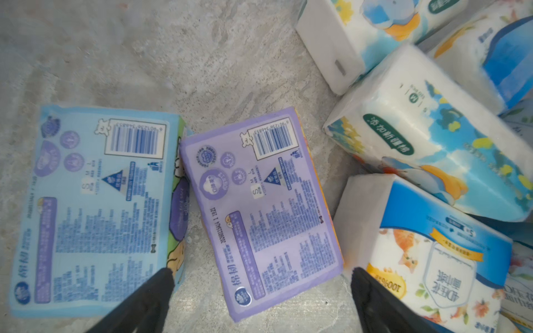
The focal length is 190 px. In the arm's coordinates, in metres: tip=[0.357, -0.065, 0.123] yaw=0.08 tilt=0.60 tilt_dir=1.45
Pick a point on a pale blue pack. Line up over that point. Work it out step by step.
Pale blue pack: pixel (106, 208)
Spot straight below the gripper: (254, 248)
Error right in the image ~ -0.101 m
Error up in the image ~ 0.030 m
Image right, in the arm's axes = (cos(yaw), sin(yaw)) = (cos(0.08), sin(0.08)) = (0.997, 0.080)
Image up, in the arm's axes = (-sin(yaw), cos(yaw)) = (-0.080, 0.997)
Move = error right * image right + error up * image up = -0.101 * (0.997, 0.080) + 0.030 * (-0.080, 0.997) = (-0.103, 0.022) m
New position = tip + move = (0.357, -0.065) + (-0.103, 0.022) = (0.254, -0.043) m
Length of the move = sqrt((-0.103)**2 + 0.022**2) = 0.105 m
Lined up before the move (within 0.02 m)? 0.105 >= 0.02, so no
